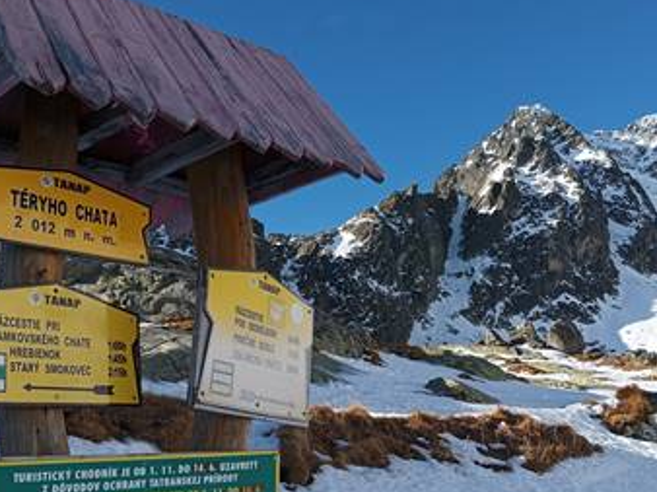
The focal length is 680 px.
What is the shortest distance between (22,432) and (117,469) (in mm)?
524

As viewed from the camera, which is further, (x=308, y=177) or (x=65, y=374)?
(x=308, y=177)

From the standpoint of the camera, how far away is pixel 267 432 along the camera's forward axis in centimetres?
1325

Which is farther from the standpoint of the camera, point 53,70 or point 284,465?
point 284,465

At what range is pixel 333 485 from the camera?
36.9 ft

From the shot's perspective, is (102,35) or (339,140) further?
(339,140)

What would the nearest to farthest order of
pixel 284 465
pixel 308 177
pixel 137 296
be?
pixel 308 177 → pixel 284 465 → pixel 137 296

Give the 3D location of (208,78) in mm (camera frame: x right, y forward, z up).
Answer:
(-744, 4492, 1055)

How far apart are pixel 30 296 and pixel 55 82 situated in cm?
110

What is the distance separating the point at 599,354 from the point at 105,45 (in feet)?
229

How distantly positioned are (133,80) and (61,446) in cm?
202

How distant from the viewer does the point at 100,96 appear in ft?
12.1

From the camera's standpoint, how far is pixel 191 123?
3.90 metres

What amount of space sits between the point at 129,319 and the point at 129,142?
5.31ft

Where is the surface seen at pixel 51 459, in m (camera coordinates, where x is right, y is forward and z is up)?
(-1.34, 3.43, -1.05)

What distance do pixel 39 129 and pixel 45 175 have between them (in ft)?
1.08

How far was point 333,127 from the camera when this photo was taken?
501 cm

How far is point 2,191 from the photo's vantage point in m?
3.86

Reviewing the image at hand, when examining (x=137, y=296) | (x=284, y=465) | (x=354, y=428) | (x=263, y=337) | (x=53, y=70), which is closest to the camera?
(x=53, y=70)

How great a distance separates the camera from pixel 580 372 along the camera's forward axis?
4763 centimetres

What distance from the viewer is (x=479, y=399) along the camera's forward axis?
23.4 metres

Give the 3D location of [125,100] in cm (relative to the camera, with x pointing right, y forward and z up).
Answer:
(-106, 379, 76)

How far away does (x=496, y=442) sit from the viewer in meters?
15.7
